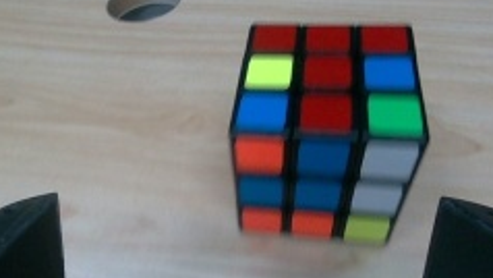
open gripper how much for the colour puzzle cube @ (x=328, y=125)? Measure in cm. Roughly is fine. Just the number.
6
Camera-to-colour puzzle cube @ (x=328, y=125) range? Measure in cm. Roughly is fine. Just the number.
13
